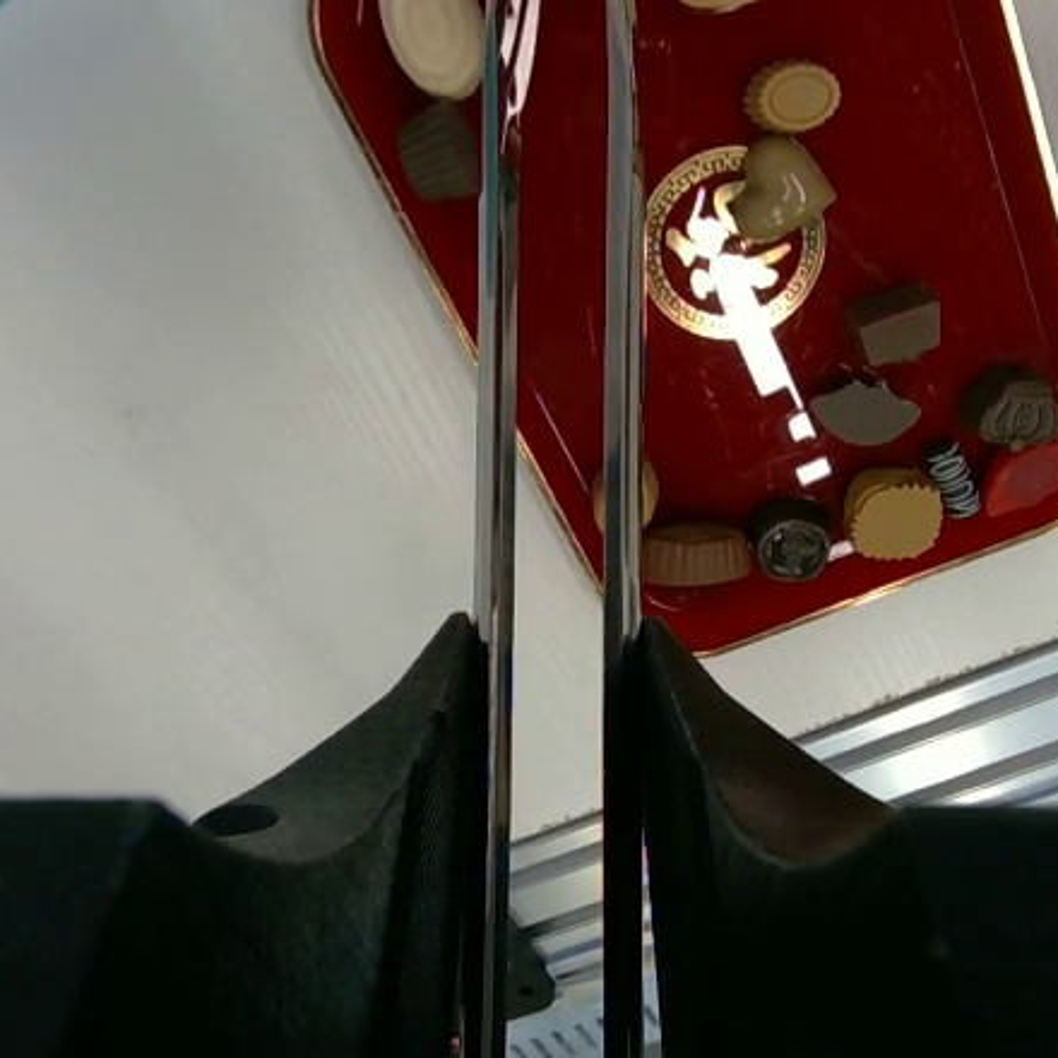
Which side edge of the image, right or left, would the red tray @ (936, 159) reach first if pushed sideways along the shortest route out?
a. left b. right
b.
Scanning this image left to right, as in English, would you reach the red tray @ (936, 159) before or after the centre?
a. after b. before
a.
